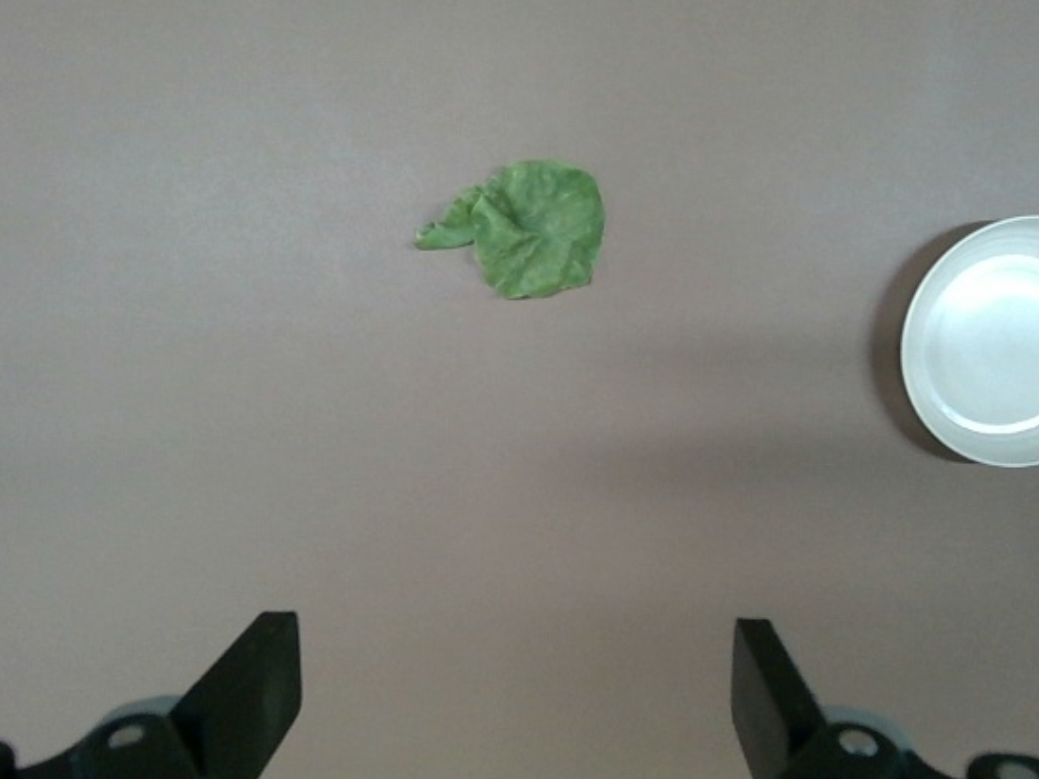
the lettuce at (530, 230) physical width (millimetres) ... 111
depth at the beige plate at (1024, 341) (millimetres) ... 588
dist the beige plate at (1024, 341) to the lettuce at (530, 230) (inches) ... 16
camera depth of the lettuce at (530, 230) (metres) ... 0.56
